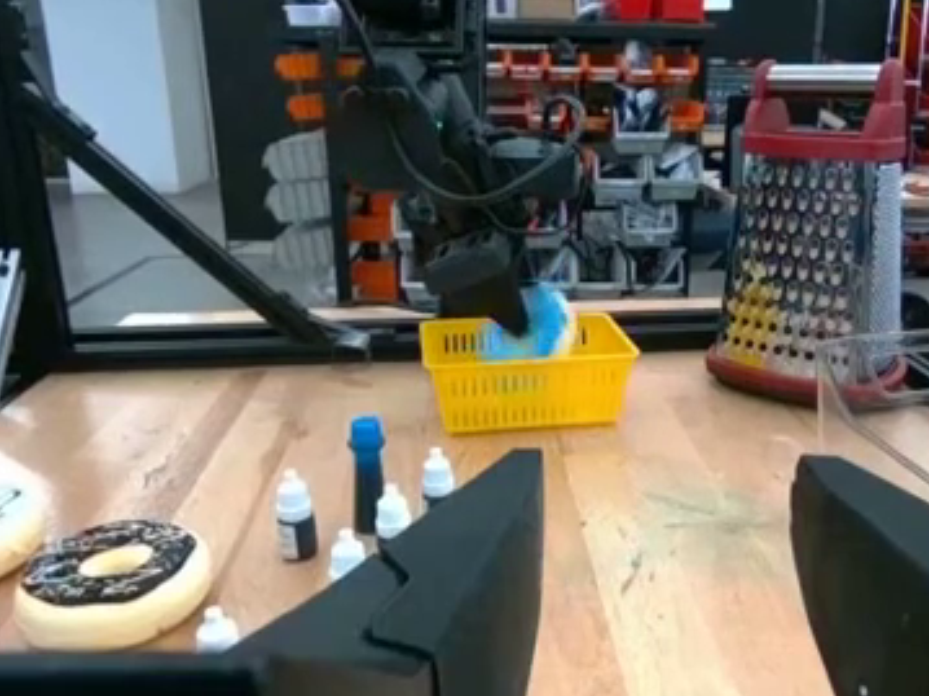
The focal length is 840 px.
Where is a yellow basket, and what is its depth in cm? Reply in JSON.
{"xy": [518, 394], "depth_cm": 60.0}
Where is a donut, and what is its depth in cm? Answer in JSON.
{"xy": [117, 580], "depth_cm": 37.4}
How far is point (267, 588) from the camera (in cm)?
41.9
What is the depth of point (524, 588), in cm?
8.7
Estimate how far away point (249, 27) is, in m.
3.637
